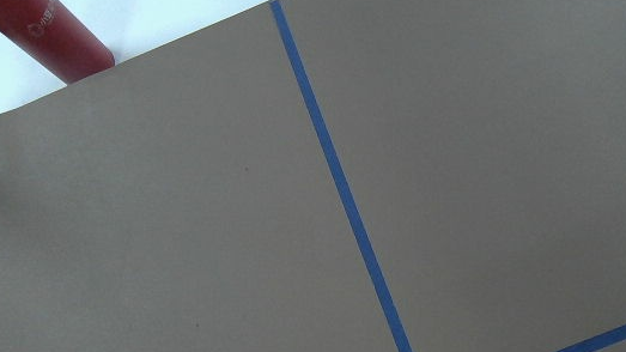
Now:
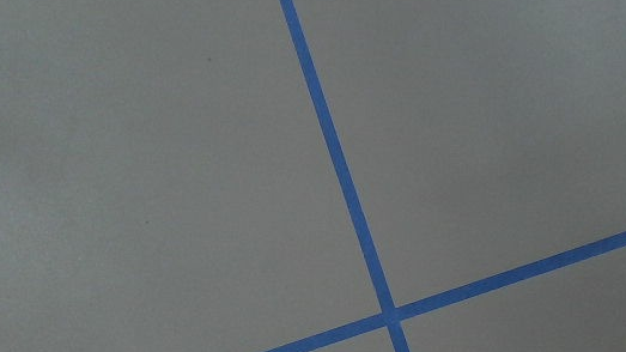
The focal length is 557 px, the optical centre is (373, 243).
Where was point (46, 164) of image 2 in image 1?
[106, 275]
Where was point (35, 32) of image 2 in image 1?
[92, 154]
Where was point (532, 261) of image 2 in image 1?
[560, 348]
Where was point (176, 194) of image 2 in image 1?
[223, 297]
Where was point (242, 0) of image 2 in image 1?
[274, 112]
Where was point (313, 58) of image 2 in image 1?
[341, 162]
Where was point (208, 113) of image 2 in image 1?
[249, 219]
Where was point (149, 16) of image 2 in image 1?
[191, 132]
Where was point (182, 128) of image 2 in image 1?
[226, 235]
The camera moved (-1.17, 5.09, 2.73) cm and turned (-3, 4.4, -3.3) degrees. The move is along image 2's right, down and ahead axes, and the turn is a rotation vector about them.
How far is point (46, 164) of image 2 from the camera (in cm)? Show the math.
In image 1: (106, 275)
Lens distortion: small
With the camera's turn undone = (106, 275) rotated by (3, -4.4, 3.3) degrees = (51, 229)
Parallax in y = 229 - 164 = 65 px
Pixels from centre = 229 - 243 = -14 px
Depth = (focal length * move down - pixels from centre * move ahead) / parallax = (557 * 5.09 - (-14) * 2.73) / 65 = (2835.13 - (-38.22)) / 65 = 2873.35 / 65 = 44.2 cm
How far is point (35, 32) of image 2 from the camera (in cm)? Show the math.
In image 1: (92, 154)
Lens distortion: small
With the camera's turn undone = (92, 154) rotated by (3, -4.4, 3.3) degrees = (39, 101)
Parallax in y = 101 - 32 = 69 px
Pixels from centre = 101 - 243 = -142 px
Depth = (focal length * move down - pixels from centre * move ahead) / parallax = (557 * 5.09 - (-142) * 2.73) / 69 = (2835.13 - (-387.66)) / 69 = 3222.79 / 69 = 46.7 cm
